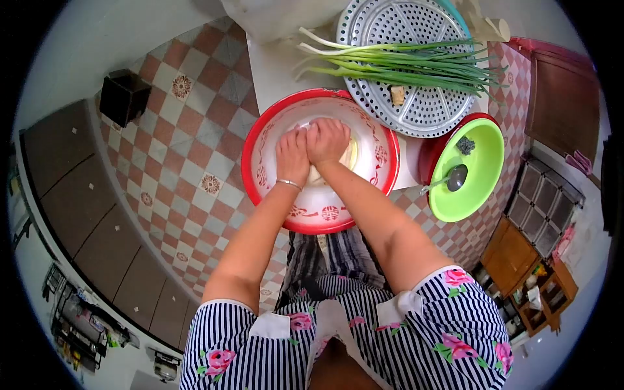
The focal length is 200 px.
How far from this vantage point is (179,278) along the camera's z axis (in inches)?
54.88

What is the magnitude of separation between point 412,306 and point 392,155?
1.088 feet

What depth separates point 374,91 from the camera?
331mm

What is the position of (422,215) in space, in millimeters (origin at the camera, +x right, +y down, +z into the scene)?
(850, 239, 1362)

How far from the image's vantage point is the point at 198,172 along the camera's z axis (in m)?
1.032

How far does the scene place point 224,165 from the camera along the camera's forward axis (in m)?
1.035

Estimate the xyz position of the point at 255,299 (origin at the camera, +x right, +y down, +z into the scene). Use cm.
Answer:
(-9.5, 18.9, 27.9)

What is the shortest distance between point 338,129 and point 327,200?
0.225 metres

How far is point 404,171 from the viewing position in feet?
1.904

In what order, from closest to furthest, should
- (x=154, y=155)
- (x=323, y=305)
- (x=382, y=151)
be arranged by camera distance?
1. (x=323, y=305)
2. (x=382, y=151)
3. (x=154, y=155)

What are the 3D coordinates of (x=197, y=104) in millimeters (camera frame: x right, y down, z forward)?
(-602, -419, 863)

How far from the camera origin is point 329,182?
41.5cm

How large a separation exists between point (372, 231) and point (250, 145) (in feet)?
0.941

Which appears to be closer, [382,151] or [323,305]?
[323,305]

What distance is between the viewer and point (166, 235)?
1209mm

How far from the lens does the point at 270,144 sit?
486 mm

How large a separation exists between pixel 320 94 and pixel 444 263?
1.152ft

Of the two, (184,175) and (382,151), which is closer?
(382,151)

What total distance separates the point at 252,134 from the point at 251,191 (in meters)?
0.131

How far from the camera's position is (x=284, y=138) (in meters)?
0.445

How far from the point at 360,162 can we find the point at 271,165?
0.238 meters

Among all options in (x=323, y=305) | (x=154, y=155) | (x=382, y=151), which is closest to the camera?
(x=323, y=305)
